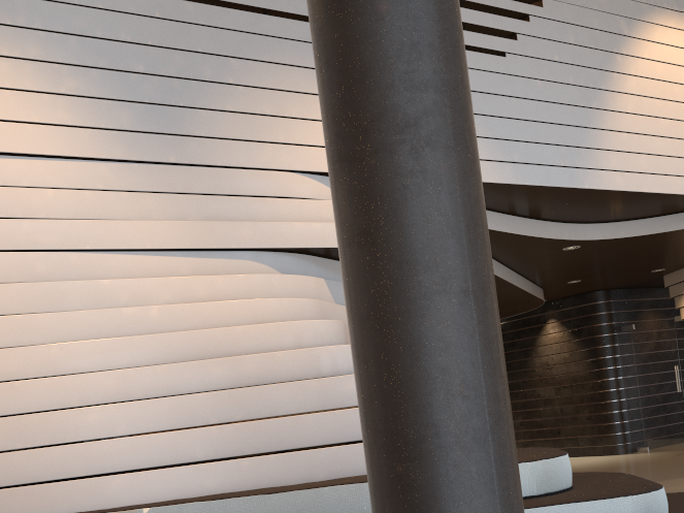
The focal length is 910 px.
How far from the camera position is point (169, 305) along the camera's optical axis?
5.26 m

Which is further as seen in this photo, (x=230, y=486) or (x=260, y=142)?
(x=260, y=142)

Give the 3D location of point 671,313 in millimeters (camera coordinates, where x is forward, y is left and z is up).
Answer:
(13855, -5078, -853)

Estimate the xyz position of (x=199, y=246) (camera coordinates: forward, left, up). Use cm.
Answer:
(569, 87, 5)

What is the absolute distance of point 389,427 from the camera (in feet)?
6.84

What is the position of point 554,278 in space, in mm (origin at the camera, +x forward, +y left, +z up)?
(12428, -2905, -289)

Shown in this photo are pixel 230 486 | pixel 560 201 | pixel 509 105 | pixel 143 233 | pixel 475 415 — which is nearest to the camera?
pixel 475 415

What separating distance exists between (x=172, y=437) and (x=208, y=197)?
1.78 metres

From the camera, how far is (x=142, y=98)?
5767mm

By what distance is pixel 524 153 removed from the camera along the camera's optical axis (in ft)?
24.8

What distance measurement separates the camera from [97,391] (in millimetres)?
4797

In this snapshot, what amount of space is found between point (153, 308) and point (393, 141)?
3338mm

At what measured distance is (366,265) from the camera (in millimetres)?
2153

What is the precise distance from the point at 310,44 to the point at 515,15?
7.27 feet

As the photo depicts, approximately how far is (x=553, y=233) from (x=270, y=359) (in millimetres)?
4957

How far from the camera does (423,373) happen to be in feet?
6.77

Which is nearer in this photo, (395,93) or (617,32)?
(395,93)

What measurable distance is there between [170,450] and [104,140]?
6.44 feet

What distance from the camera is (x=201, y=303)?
5334 millimetres

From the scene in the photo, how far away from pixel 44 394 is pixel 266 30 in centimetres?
292

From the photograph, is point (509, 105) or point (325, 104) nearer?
point (325, 104)

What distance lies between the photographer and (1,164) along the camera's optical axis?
5233 mm

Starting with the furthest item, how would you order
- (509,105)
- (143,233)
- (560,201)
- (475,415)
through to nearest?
(560,201), (509,105), (143,233), (475,415)
